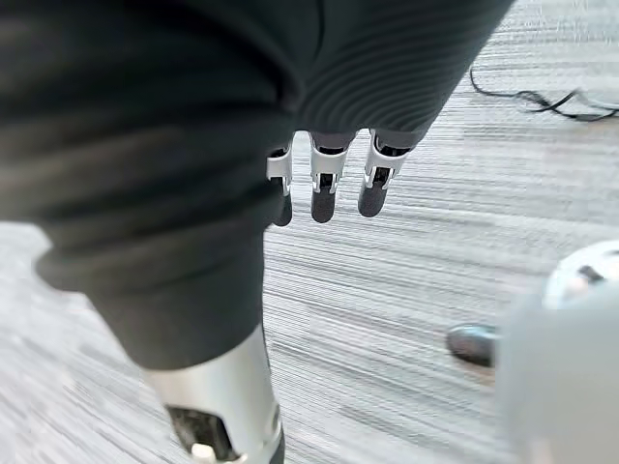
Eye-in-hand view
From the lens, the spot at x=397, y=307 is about 54.3 cm away.
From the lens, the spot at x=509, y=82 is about 52.3 cm away.
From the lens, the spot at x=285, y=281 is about 64.4 cm away.
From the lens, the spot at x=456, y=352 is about 48.7 cm away.
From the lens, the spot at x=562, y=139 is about 48.1 cm away.
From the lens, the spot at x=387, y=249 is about 56.7 cm away.
